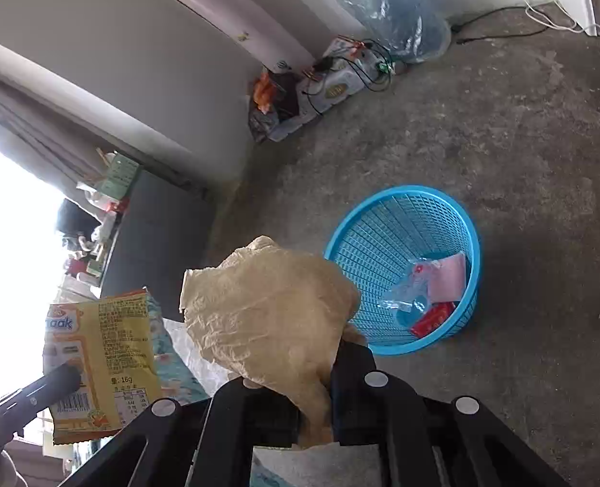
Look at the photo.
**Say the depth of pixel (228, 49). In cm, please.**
It's roughly 123.5 cm from the lens.

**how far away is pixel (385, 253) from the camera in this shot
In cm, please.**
The depth is 54.7 cm.

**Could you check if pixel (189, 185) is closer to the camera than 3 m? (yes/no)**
yes

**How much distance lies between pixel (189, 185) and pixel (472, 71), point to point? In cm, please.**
Roughly 123.8 cm.

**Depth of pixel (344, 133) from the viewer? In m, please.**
I'd estimate 0.928 m.

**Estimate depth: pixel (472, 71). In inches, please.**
The depth is 25.8 in.

